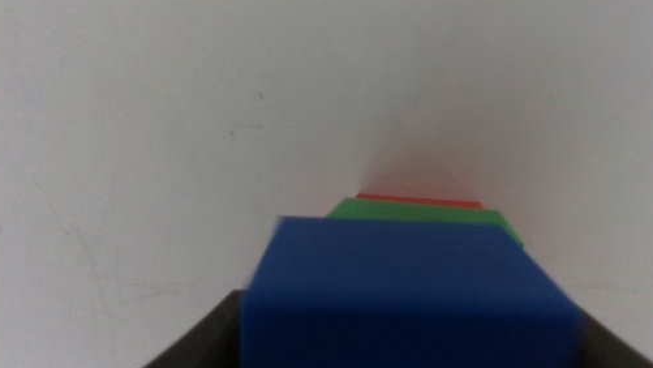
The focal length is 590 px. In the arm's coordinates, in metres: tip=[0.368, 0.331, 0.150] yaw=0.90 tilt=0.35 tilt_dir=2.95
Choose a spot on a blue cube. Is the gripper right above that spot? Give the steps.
Blue cube: pixel (408, 316)
Where the gripper would land: (391, 333)
Gap right in the picture ≈ 0.005 m
Gap up in the picture ≈ 0.009 m
Picture right, in the arm's axes = (cos(yaw), sin(yaw)) = (cos(0.90), sin(0.90)) = (0.622, 0.783)
Picture up, in the arm's axes = (-sin(yaw), cos(yaw)) = (-0.783, 0.622)
Move = gap right * picture right + gap up * picture up = 0.005 * (0.622, 0.783) + 0.009 * (-0.783, 0.622) = (-0.004, 0.010) m
Target = tip + move = (0.368, 0.331) + (-0.004, 0.010) = (0.364, 0.341) m
Distance to move = sqrt((-0.004)^2 + 0.010^2) = 0.011 m
Lined up (within 0.02 m)? 0.011 < 0.02, so yes
